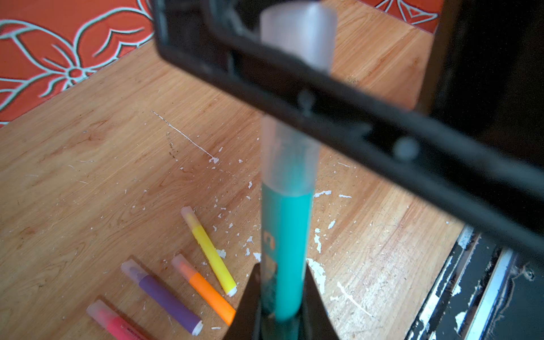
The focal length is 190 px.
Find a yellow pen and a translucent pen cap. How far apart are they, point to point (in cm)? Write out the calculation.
Yellow pen: pixel (227, 282), depth ≈ 24.6 cm
Translucent pen cap: pixel (135, 272), depth ≈ 25.7 cm
Difference in the image plane ≈ 12.9 cm
Depth difference = 25.7 − 24.6 = 1.1 cm
Total distance = √(difference in the image plane² + depth difference²) = √(12.9² + 1.1²) = 12.9 cm
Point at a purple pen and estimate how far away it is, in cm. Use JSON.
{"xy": [191, 322], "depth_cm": 23.0}
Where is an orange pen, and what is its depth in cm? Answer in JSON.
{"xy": [208, 293], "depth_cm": 24.3}
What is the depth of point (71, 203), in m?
0.307
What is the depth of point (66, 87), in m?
0.412
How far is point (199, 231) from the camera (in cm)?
27.3
